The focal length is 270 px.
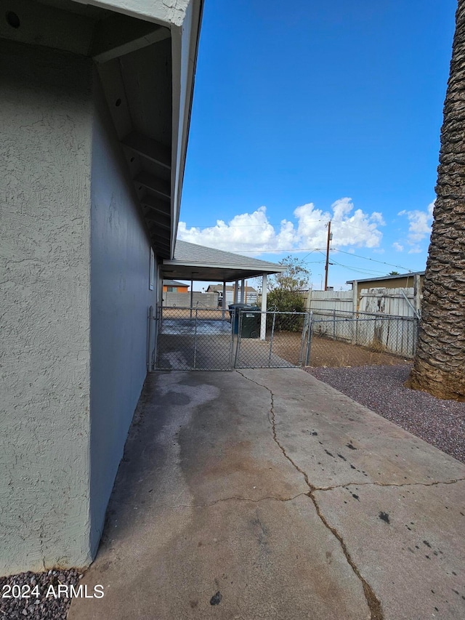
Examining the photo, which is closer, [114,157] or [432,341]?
[114,157]

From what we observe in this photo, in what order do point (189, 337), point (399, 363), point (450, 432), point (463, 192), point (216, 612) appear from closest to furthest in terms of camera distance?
1. point (216, 612)
2. point (450, 432)
3. point (463, 192)
4. point (399, 363)
5. point (189, 337)

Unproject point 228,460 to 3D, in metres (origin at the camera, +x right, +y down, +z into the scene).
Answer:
(-0.04, 1.65, 2.97)

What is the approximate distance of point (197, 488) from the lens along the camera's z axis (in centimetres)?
252

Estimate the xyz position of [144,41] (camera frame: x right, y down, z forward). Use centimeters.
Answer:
(-44, -134, 135)

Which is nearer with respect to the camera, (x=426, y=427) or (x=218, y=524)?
(x=218, y=524)

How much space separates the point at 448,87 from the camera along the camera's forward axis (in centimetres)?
500

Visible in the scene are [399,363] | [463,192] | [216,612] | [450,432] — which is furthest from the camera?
[399,363]

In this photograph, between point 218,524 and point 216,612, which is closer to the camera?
point 216,612

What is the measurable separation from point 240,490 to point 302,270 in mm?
17156

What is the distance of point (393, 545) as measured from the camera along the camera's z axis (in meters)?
1.99

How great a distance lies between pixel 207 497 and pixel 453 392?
495cm

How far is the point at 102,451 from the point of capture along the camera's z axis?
2.03m

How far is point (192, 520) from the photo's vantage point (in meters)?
2.14

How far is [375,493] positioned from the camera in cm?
253

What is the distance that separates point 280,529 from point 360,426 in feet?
7.92

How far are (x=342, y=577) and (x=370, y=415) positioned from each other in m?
3.08

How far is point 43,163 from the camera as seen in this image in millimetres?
1496

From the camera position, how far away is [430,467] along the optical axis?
3.01 meters

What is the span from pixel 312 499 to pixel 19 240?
9.70 ft

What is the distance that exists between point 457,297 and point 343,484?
4.19 m

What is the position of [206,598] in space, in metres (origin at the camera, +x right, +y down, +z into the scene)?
(-0.15, 1.68, 1.58)

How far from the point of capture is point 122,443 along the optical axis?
298 centimetres
